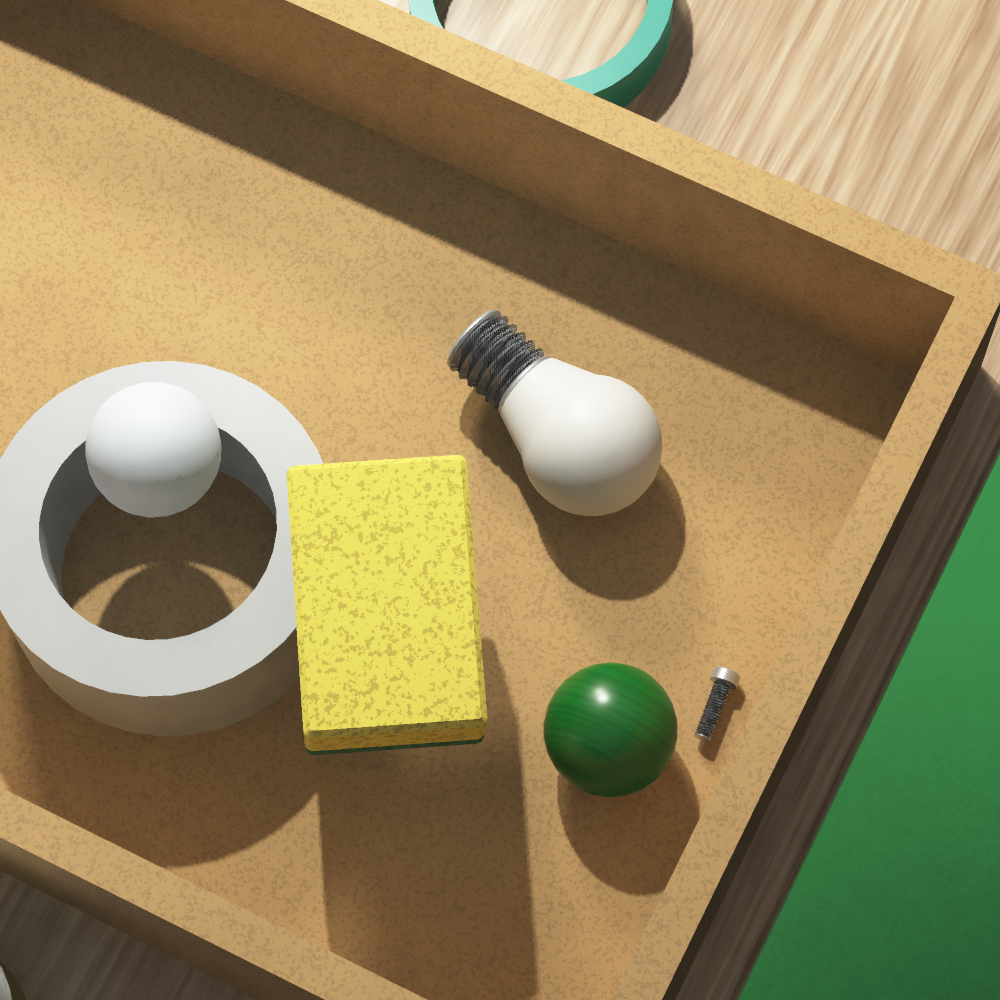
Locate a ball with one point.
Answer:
[153, 449]

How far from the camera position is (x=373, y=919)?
1005mm

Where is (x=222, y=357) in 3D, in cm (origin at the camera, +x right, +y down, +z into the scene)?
(-9.4, -4.9, 107.0)

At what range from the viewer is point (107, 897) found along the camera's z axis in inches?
37.41

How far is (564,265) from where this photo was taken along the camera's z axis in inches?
42.48

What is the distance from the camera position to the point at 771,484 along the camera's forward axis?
3.449ft

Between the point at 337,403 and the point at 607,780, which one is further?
the point at 337,403

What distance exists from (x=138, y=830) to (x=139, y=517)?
107 millimetres

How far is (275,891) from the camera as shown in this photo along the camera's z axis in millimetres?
1009

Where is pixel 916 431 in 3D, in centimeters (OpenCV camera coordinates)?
(13.0, -2.1, 98.0)

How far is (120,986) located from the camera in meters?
1.003

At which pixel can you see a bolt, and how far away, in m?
(716, 701), 1.020 m

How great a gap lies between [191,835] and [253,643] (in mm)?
73

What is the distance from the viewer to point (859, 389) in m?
1.062

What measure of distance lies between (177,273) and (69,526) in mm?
99

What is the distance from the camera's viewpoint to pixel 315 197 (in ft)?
3.573

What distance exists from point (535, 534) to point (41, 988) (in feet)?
0.717
